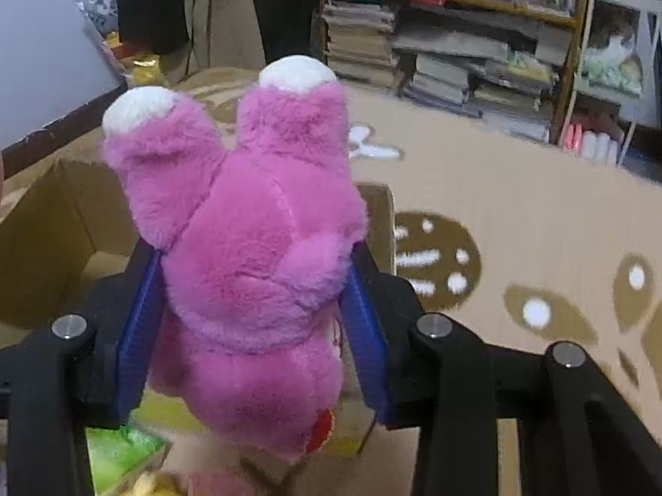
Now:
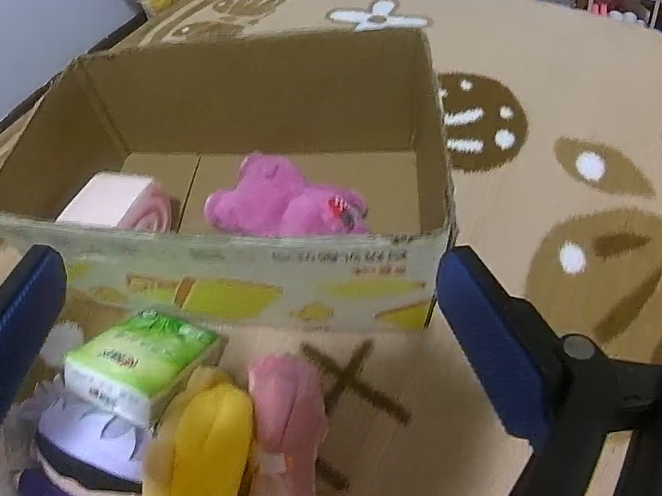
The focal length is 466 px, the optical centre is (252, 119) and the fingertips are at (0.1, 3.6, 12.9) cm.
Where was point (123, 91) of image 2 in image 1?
[97, 194]
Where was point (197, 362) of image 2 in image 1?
[143, 466]
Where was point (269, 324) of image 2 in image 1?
[212, 437]
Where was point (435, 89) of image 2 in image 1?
[393, 239]
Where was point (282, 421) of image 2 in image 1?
out of view
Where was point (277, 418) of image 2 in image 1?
out of view
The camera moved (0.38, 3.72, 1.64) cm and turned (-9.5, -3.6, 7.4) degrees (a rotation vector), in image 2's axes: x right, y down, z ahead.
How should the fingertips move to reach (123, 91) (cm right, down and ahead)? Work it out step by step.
Match in image 1: (97, 194)
Lens distortion: too large to triangulate
Depth: about 33.4 cm
Right of the camera: about -9.5 cm
Down from the camera: about -2.1 cm
From the fingertips = (right, down, depth) - fingertips = (-9.5, -2.1, 33.4) - (0.1, 3.6, 12.9) = (-9.6, -5.7, 20.5) cm
Between the fingers? no
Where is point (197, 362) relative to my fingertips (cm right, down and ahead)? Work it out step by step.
Match in image 1: (143, 466)
Lens distortion: too large to triangulate
Depth: about 21.8 cm
Right of the camera: about -2.9 cm
Down from the camera: about 12.7 cm
From the fingertips = (right, down, depth) - fingertips = (-2.9, 12.7, 21.8) - (0.1, 3.6, 12.9) = (-3.0, 9.1, 8.9) cm
Between the fingers? no
